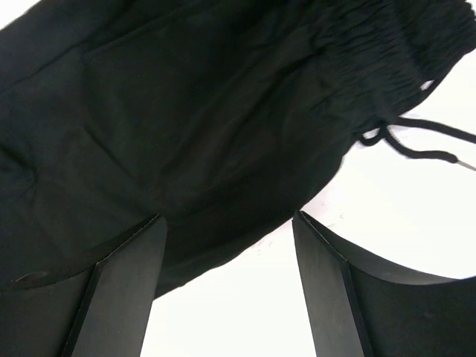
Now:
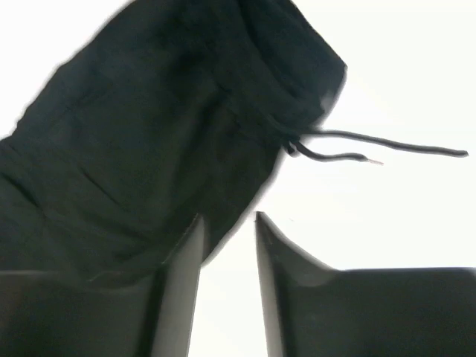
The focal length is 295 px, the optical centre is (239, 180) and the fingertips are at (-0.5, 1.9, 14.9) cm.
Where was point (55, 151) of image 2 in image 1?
[53, 101]
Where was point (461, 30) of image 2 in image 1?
out of view
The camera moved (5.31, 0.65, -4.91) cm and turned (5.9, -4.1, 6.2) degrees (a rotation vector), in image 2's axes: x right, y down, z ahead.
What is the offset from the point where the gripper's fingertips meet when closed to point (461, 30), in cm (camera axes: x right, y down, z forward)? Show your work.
In image 1: out of view, so can't triangulate
Depth ≈ 18.7 cm
Right of the camera ≈ 14.3 cm
Down from the camera ≈ -9.7 cm
From the fingertips = (right, down, depth) − fingertips = (14.3, -9.7, 18.7) − (-0.5, 1.9, 14.9) = (14.8, -11.6, 3.8) cm
Between the fingers? no
